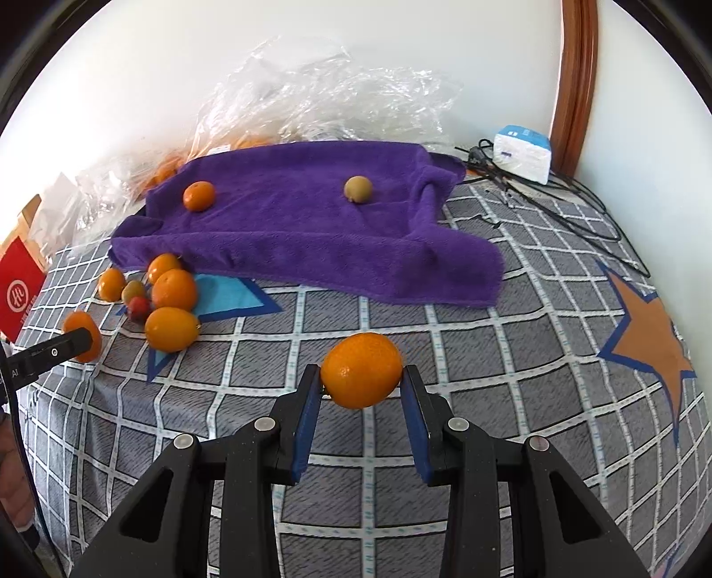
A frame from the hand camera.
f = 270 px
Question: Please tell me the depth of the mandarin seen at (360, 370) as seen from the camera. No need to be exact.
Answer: The depth is 104 millimeters.

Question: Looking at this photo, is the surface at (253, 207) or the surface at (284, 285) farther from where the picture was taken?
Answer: The farther one is the surface at (253, 207).

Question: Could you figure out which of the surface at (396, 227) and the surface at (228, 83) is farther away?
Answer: The surface at (228, 83), by depth.

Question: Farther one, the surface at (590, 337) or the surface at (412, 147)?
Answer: The surface at (412, 147), by depth.

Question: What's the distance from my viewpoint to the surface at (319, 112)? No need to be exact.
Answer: Around 341 millimeters.

